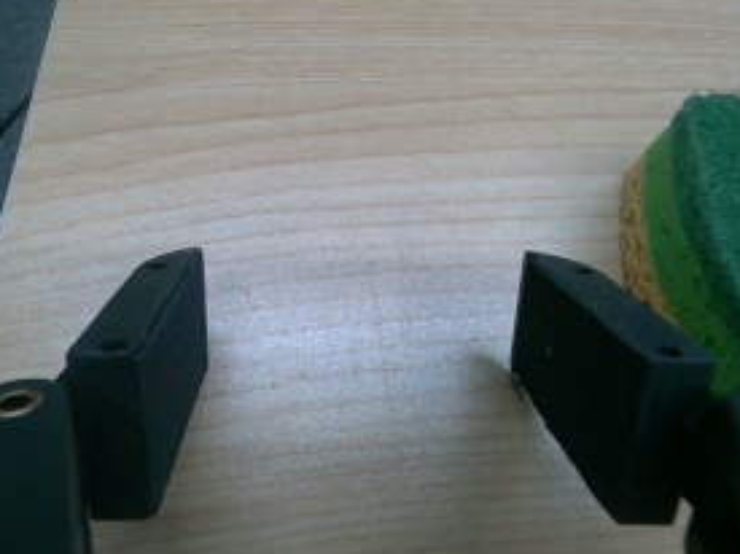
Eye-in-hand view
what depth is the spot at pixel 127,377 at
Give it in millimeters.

64 millimeters.

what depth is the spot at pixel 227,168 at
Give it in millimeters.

129 millimeters.

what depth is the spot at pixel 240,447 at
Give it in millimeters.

101 millimeters.

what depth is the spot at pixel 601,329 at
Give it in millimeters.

77 millimeters.

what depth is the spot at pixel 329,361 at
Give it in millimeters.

111 millimeters.

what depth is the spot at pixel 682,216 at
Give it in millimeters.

109 millimeters.

